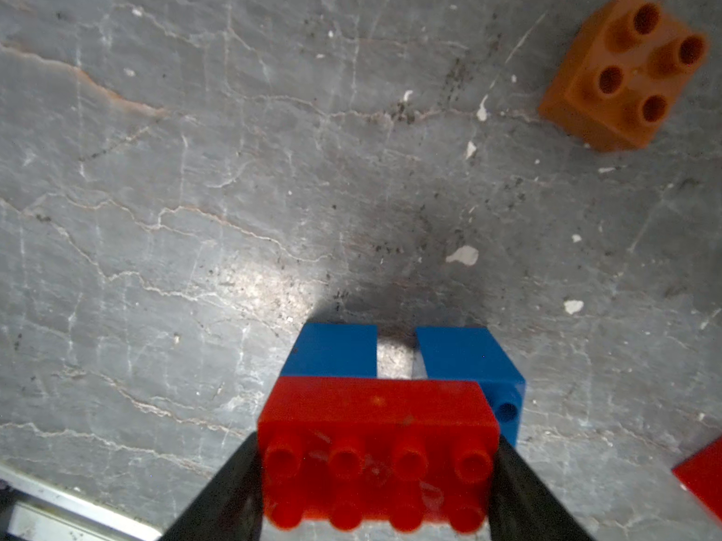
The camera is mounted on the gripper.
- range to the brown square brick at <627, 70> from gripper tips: 128mm
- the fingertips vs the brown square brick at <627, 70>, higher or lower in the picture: lower
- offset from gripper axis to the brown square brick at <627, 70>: right: 73mm; up: 95mm
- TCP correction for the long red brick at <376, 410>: left: 1mm; up: 19mm
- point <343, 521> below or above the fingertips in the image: below
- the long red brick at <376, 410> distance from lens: 84mm
